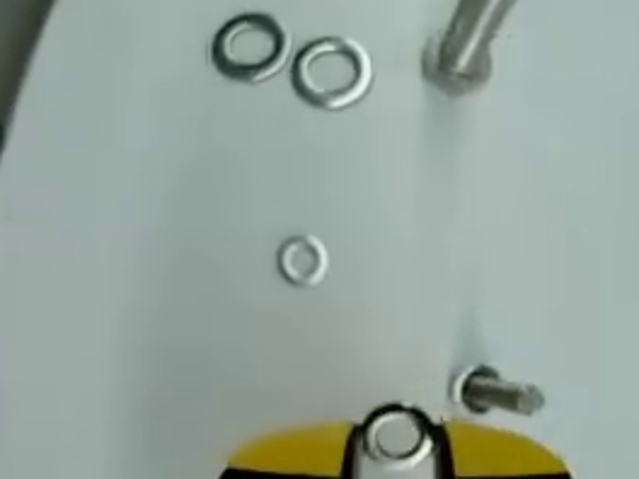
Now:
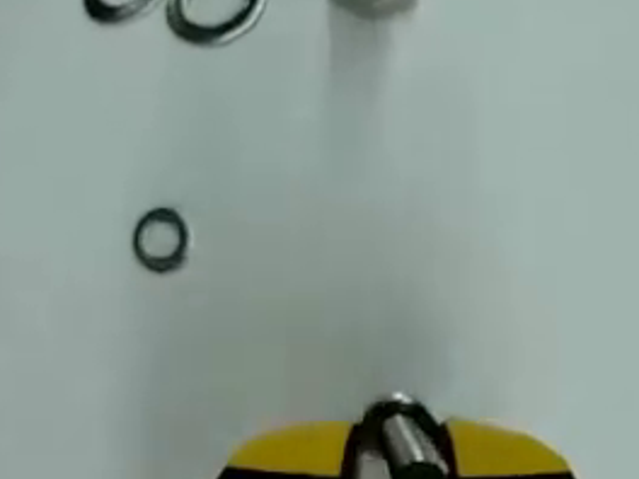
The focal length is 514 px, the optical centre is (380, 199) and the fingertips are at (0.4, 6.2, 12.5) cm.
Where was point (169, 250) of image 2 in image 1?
[307, 269]
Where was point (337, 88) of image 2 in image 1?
[431, 152]
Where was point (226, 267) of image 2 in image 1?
[349, 284]
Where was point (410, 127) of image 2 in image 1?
[483, 181]
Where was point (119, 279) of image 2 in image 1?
[261, 291]
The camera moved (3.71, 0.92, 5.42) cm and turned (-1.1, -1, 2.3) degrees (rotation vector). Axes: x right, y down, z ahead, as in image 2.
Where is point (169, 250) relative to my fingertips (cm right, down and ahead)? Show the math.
In image 1: (307, 269)
Lens distortion: too large to triangulate
Depth by eye ≈ 14.0 cm
Right of the camera ≈ -6.2 cm
Down from the camera ≈ 1.5 cm
Offset = (right, down, depth) − fingertips = (-6.2, 1.5, 14.0) − (0.4, 6.2, 12.5) = (-6.6, -4.7, 1.5) cm
Between the fingers? no
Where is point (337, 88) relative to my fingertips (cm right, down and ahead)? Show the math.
In image 1: (431, 152)
Lens distortion: small
Corrected for the turn = (431, 152) rotated by (1.1, 1, -2.3) degrees = (438, 140)
Shift in x = 438 − 337 = 101 px
Pixels from centre = 438 − 380 = 58 px
Depth = (focal length × move right − pixels from centre × move ahead) ÷ shift = (514 × 3.71 − 58 × 5.42) ÷ 101 = (1906.94 − 314.36) ÷ 101 = 1592.58 ÷ 101 = 15.8 cm
Right of the camera = (x − centre x) × depth ÷ focal length = (337 − 380) × 15.8 ÷ 514 = -1.3 cm
Down from the camera = (y − centre y) × depth ÷ focal length = (88 − 199) × 15.8 ÷ 514 = -3.4 cm
Offset = (right, down, depth) − fingertips = (-1.3, -3.4, 15.8) − (0.4, 6.2, 12.5) = (-1.7, -9.6, 3.3) cm
Between the fingers? no
